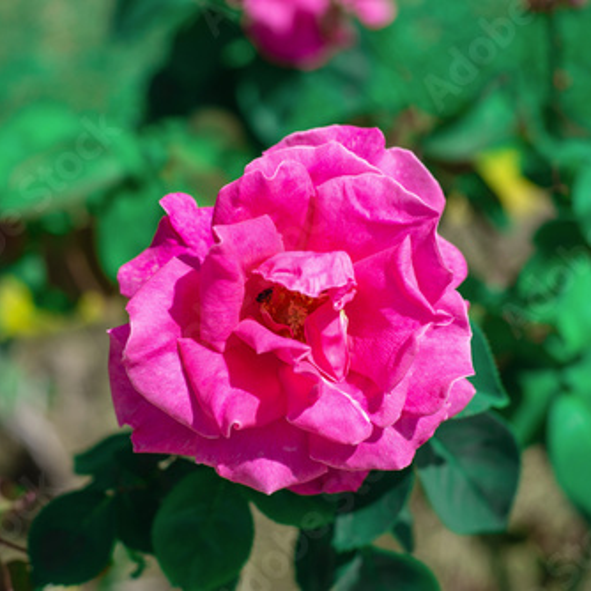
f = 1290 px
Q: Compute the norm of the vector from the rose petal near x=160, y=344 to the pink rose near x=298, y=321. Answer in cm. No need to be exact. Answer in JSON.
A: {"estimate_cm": 4}
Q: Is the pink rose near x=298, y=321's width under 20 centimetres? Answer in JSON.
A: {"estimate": true}
